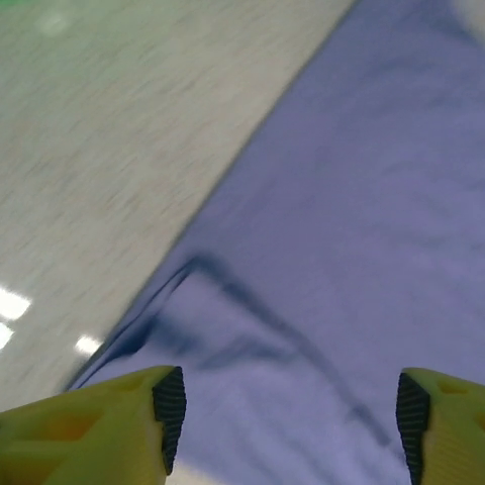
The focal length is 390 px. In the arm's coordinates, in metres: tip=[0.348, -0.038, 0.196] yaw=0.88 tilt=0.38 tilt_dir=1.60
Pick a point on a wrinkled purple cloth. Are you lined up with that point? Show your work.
Wrinkled purple cloth: pixel (394, 226)
Where the gripper would land: (211, 234)
Offset right in the image ≈ 0.138 m
Offset up in the image ≈ -0.002 m
Image right, in the arm's axes = (cos(yaw), sin(yaw)) = (cos(0.88), sin(0.88)) = (0.637, 0.771)
Image up, in the arm's axes = (-sin(yaw), cos(yaw)) = (-0.771, 0.637)
Move = offset right × image right + offset up × image up = 0.138 × (0.637, 0.771) + (-0.002) × (-0.771, 0.637) = (0.089, 0.105) m
Target = tip + move = (0.348, -0.038) + (0.089, 0.105) = (0.437, 0.067) m
Distance to move = √(0.089² + 0.105²) = 0.138 m
Lined up (within 0.02 m)? 0.138 ≥ 0.02, so no
